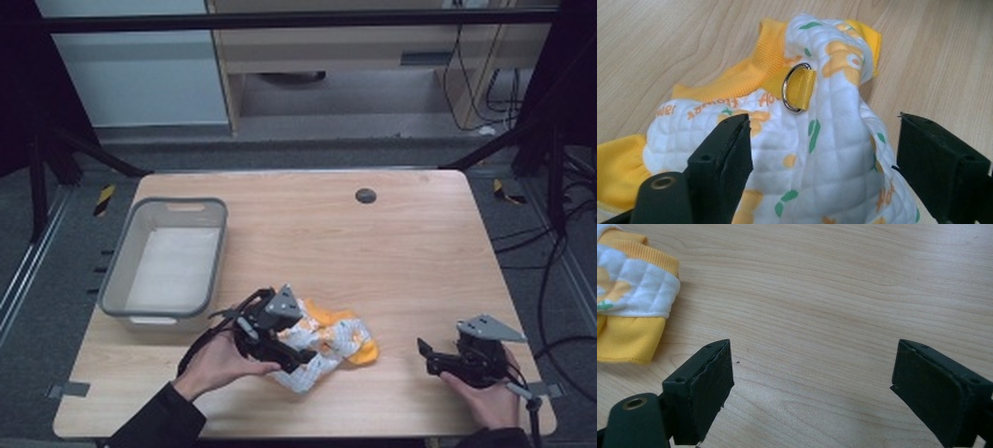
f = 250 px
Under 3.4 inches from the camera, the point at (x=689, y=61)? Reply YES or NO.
NO.
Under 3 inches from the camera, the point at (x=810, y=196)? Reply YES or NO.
NO.
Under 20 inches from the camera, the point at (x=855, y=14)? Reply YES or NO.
YES.
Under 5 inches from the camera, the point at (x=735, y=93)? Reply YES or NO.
NO.
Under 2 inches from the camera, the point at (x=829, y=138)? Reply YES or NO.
NO.
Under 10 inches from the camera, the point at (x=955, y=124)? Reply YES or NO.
YES.
